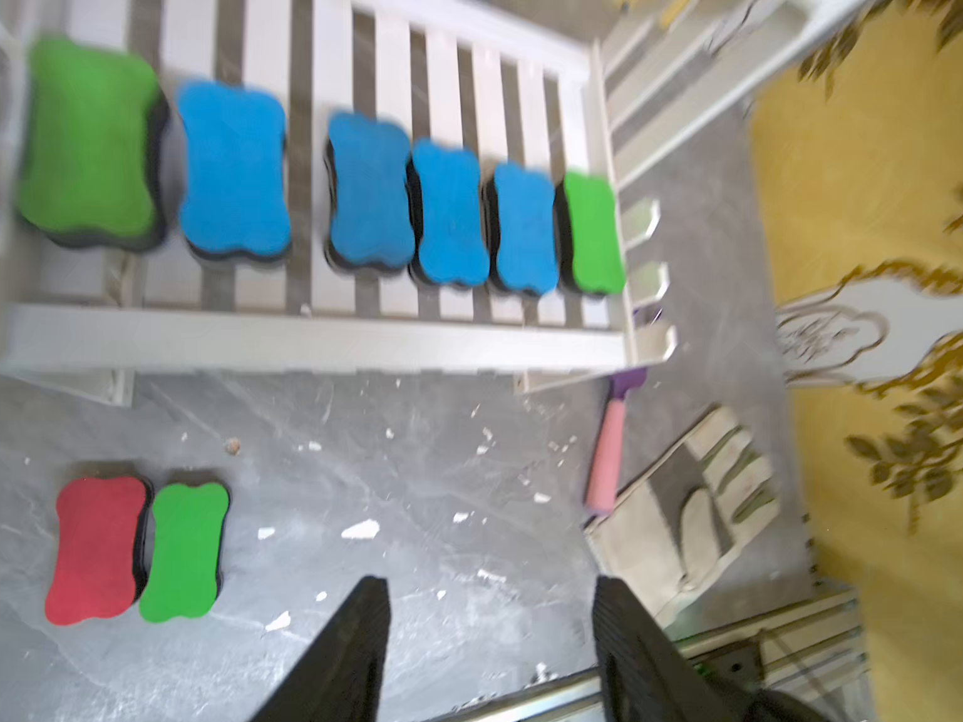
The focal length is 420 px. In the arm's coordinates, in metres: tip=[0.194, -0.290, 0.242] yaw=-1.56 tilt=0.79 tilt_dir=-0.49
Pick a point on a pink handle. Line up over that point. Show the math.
Pink handle: pixel (608, 452)
Spot straight below the gripper: (343, 502)
Offset right in the picture ≈ 0.236 m
Offset up in the picture ≈ 0.033 m
Picture right, in the arm's axes = (cos(yaw), sin(yaw)) = (cos(-1.56), sin(-1.56)) = (0.011, -1.000)
Picture up, in the arm's axes = (-sin(yaw), cos(yaw)) = (1.000, 0.011)
Move = offset right * picture right + offset up * picture up = 0.236 * (0.011, -1.000) + 0.033 * (1.000, 0.011) = (0.036, -0.236) m
Target = tip + move = (0.194, -0.290) + (0.036, -0.236) = (0.230, -0.526) m
Distance to move = sqrt(0.036^2 + (-0.236)^2) = 0.239 m
Lined up before the move (within 0.02 m)? 0.239 >= 0.02, so no
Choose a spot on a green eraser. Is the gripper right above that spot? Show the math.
Green eraser: pixel (186, 509)
Spot straight below the gripper: (343, 502)
Offset right in the picture ≈ -0.094 m
Offset up in the picture ≈ 0.002 m
Picture right, in the arm's axes = (cos(yaw), sin(yaw)) = (cos(-1.56), sin(-1.56)) = (0.011, -1.000)
Picture up, in the arm's axes = (-sin(yaw), cos(yaw)) = (1.000, 0.011)
Move = offset right * picture right + offset up * picture up = -0.094 * (0.011, -1.000) + 0.002 * (1.000, 0.011) = (0.001, 0.094) m
Target = tip + move = (0.194, -0.290) + (0.001, 0.094) = (0.195, -0.196) m
Distance to move = sqrt(0.001^2 + 0.094^2) = 0.094 m
Lined up (within 0.02 m)? 0.094 >= 0.02, so no
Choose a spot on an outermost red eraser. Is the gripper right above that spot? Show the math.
Outermost red eraser: pixel (99, 580)
Spot straight below the gripper: (343, 502)
Offset right in the picture ≈ -0.130 m
Offset up in the picture ≈ -0.032 m
Picture right, in the arm's axes = (cos(yaw), sin(yaw)) = (cos(-1.56), sin(-1.56)) = (0.011, -1.000)
Picture up, in the arm's axes = (-sin(yaw), cos(yaw)) = (1.000, 0.011)
Move = offset right * picture right + offset up * picture up = -0.130 * (0.011, -1.000) + (-0.032) * (1.000, 0.011) = (-0.033, 0.130) m
Target = tip + move = (0.194, -0.290) + (-0.033, 0.130) = (0.161, -0.160) m
Distance to move = sqrt((-0.033)^2 + 0.130^2) = 0.134 m
Lined up (within 0.02 m)? 0.134 >= 0.02, so no
